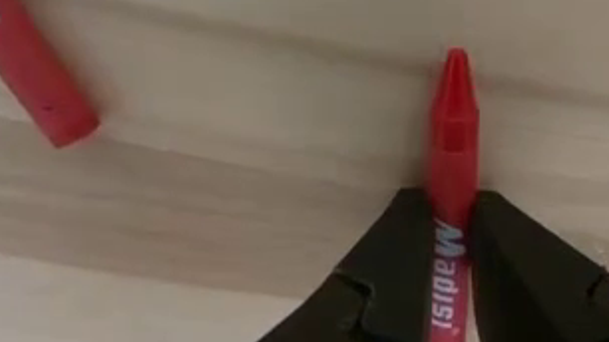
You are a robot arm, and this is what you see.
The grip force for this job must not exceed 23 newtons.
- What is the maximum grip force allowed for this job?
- The maximum grip force allowed is 23 newtons.
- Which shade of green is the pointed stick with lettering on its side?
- The pointed stick isn't green at all; it is red.
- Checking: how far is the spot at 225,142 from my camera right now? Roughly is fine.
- Close to 11 centimeters.
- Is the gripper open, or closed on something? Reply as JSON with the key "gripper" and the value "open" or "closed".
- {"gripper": "closed"}
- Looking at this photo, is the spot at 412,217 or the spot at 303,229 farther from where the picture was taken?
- The spot at 303,229, it's more distant.
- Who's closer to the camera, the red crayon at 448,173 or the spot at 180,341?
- It looks like the red crayon at 448,173 is nearer.
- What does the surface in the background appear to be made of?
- The surface appears to be made of pale wood.
